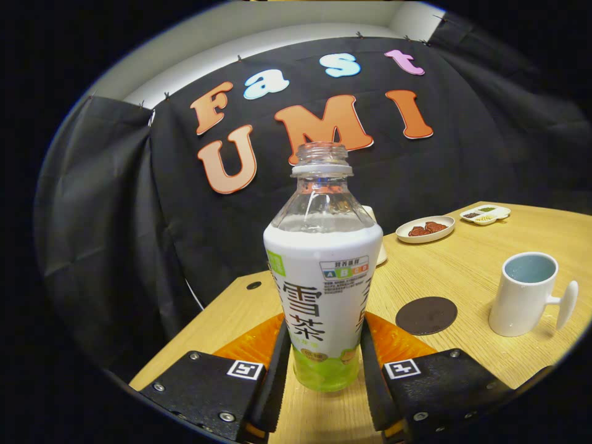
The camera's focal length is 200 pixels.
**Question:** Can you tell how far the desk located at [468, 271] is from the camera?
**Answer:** 24.6 cm.

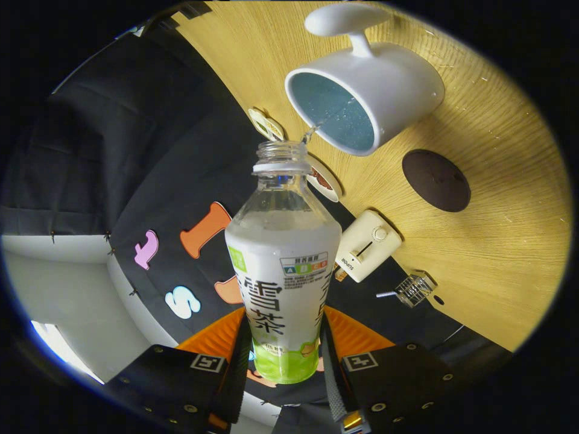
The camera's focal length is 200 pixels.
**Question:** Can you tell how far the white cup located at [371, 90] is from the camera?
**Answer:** 6.0 cm.

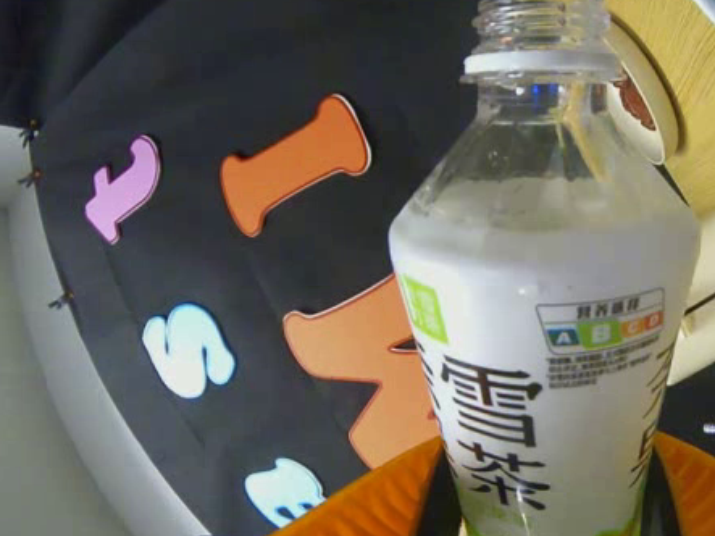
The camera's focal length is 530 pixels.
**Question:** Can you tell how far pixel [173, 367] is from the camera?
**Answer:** 104.0 cm.

